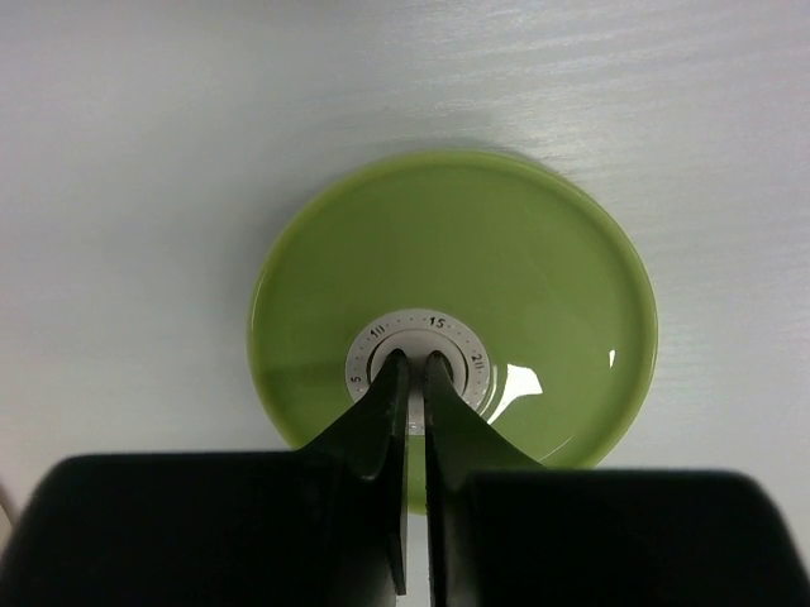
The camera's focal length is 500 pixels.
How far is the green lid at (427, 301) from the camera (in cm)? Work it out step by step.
True size ≈ 11.4 cm
Edge pixels: (256, 288), (655, 320)
Size in the image = sqrt((655 - 256)^2 + (320 - 288)^2) = 400 px
Distance = focal length * true size / size in the image = 500 * 11.4 / 400 = 14.2 cm
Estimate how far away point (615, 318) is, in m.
0.143
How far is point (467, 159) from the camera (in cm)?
12.9
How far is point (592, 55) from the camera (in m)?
0.118
